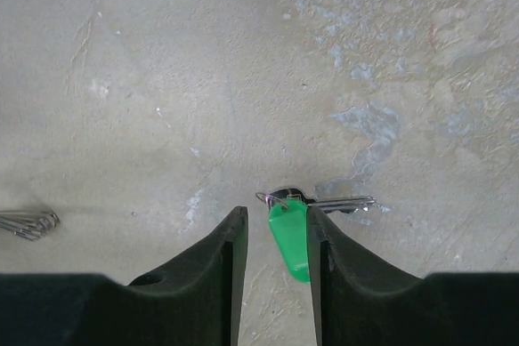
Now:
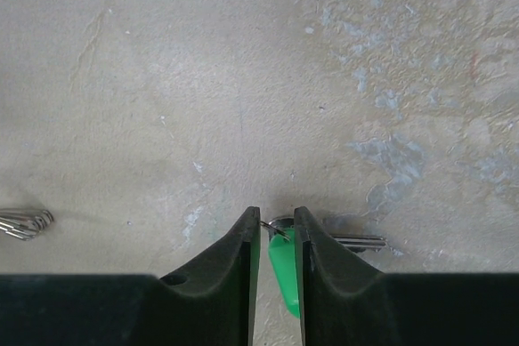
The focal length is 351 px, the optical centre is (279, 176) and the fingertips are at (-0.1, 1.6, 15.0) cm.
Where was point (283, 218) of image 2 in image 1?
[280, 190]
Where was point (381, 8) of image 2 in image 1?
out of view
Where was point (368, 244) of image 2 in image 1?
[358, 204]
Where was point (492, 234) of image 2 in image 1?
[464, 181]
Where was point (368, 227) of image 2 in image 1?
[356, 188]
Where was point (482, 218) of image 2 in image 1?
[454, 168]
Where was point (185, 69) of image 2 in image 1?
[176, 62]
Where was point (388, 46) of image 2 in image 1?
[357, 24]
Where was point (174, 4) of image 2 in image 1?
[161, 2]
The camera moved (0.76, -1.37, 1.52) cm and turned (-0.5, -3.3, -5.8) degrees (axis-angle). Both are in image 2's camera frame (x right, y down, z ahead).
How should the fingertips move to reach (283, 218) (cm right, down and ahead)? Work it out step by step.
Match in image 1: (280, 190)
Lens distortion: small
Without the rotation = (280, 190) rotated by (0.5, 3.3, 5.8) degrees = (299, 188)
Shift in y = 188 − 218 = -30 px
Pixels from centre = 188 − 176 = 12 px
Depth = (focal length × move down − pixels from centre × move ahead) / shift = (351 × (-1.37) − 12 × 1.52) / (-30) = (-480.87 − 18.24) / (-30) = -499.11 / (-30) = 16.6 cm
Right of the camera = (x − centre x) × depth / focal length = (283 − 279) × 16.6 / 351 = 0.2 cm
Down from the camera = (y − centre y) × depth / focal length = (218 − 176) × 16.6 / 351 = 2.0 cm
From the fingertips = (right, down, depth) − fingertips = (0.2, 2.0, 16.6) − (-0.1, 1.6, 15.0) = (0.3, 0.4, 1.6) cm
Would closing now pinch that exact spot? maybe
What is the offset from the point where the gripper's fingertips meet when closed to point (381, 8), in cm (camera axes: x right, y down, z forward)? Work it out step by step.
Match in image 1: out of view, so can't triangulate
Depth by eye ≈ 13.2 cm
Right of the camera = (x − centre x) × depth / focal length = (381 − 279) × 13.2 / 351 = 3.8 cm
Down from the camera = (y − centre y) × depth / focal length = (8 − 176) × 13.2 / 351 = -6.3 cm
From the fingertips = (right, down, depth) − fingertips = (3.8, -6.3, 13.2) − (-0.1, 1.6, 15.0) = (3.9, -7.9, -1.8) cm
Would closing now pinch that exact spot? no
